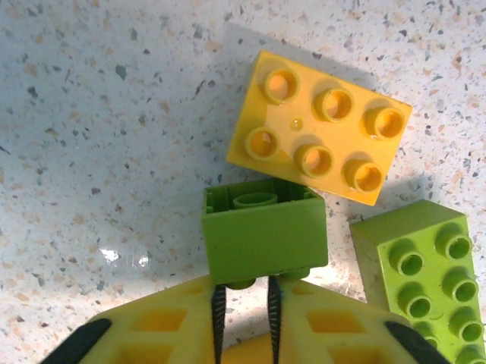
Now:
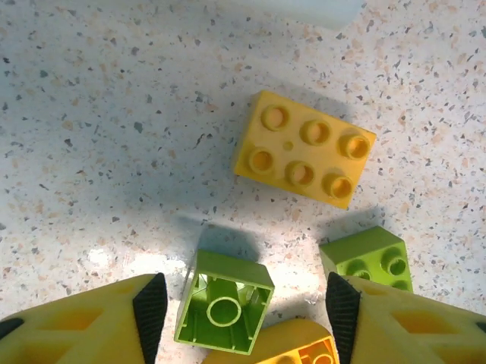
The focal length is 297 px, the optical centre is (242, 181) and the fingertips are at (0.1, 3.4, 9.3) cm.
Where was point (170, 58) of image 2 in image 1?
out of view
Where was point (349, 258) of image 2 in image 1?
[393, 238]
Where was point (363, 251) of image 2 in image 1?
[410, 229]
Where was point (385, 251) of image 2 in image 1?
[440, 228]
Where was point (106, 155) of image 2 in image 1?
[81, 109]
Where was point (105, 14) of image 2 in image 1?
out of view
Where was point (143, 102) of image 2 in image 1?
[126, 39]
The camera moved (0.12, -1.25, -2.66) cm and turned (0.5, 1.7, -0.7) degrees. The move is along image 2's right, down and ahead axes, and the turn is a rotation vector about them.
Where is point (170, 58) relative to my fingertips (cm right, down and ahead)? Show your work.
Same point in image 1: out of view, so can't triangulate
Depth by eye: about 11.5 cm
Right of the camera = (x - centre x) * depth / focal length = (170 - 242) * 11.5 / 297 = -2.8 cm
Down from the camera = (y - centre y) * depth / focal length = (58 - 181) * 11.5 / 297 = -4.8 cm
Offset = (right, down, depth) - fingertips = (-2.8, -4.8, 11.5) - (0.1, 3.4, 9.3) = (-2.9, -8.2, 2.2) cm
Between the fingers? no
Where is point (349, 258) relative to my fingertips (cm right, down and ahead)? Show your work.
Same point in image 1: (393, 238)
Lens distortion: small
Without the rotation = (393, 238) rotated by (-0.5, -1.7, 0.7) degrees = (382, 242)
Shift in x = 382 - 349 = 33 px
Pixels from centre = 382 - 242 = 140 px
Depth = (focal length * move right - pixels from centre * move ahead) / shift = (297 * 0.12 - 140 * (-2.66)) / 33 = (35.64 - (-372.4)) / 33 = 408.04 / 33 = 12.4 cm
Right of the camera = (x - centre x) * depth / focal length = (349 - 242) * 12.4 / 297 = 4.5 cm
Down from the camera = (y - centre y) * depth / focal length = (258 - 181) * 12.4 / 297 = 3.2 cm
Offset = (right, down, depth) - fingertips = (4.5, 3.2, 12.4) - (0.1, 3.4, 9.3) = (4.4, -0.2, 3.1) cm
Between the fingers? no
